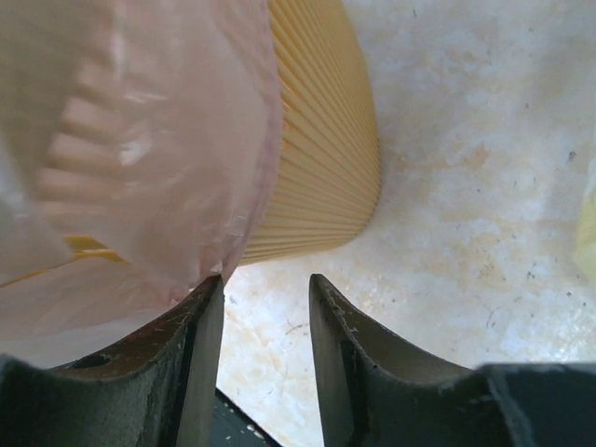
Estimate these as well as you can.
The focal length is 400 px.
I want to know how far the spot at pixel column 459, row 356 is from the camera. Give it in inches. 12 in
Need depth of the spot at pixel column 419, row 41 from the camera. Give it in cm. 32 cm
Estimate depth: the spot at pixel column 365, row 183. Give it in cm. 28 cm
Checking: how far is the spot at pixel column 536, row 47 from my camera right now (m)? 0.29 m
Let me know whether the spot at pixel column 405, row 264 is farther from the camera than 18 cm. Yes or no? Yes
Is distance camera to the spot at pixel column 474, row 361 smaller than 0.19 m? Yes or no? No
